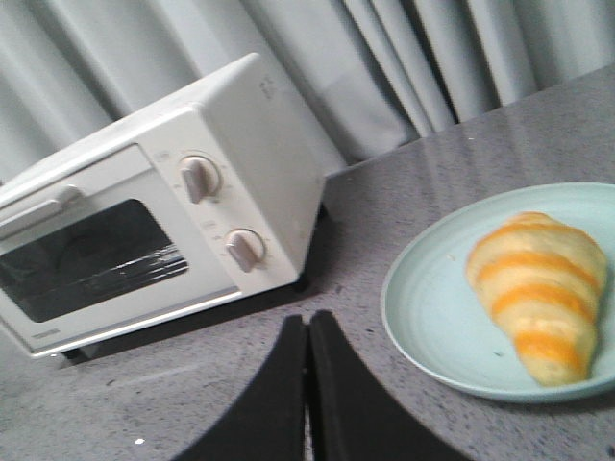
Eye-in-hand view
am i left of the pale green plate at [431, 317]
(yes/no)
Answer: yes
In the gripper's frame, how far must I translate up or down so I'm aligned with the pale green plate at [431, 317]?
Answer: down by 11.7 centimeters
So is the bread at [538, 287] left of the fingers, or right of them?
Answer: right
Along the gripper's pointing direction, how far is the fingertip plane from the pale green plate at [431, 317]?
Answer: about 19.9 centimeters
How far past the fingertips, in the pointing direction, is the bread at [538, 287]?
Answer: about 14.2 centimeters
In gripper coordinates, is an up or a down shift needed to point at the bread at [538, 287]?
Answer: down
